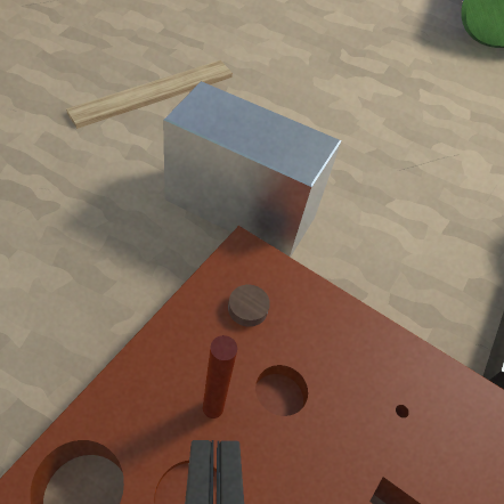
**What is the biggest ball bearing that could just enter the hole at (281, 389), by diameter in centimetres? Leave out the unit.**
2.3

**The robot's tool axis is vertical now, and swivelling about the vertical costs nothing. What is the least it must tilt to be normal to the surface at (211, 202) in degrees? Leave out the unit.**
90

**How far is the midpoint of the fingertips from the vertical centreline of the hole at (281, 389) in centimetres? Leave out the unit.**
6.2

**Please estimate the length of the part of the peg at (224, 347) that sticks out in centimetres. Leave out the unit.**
6.1

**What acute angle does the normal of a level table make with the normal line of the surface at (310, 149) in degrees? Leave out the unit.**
0

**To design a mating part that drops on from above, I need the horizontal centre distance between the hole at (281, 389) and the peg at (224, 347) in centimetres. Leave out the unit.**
3.1

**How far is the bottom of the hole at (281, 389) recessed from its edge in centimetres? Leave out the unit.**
1.1

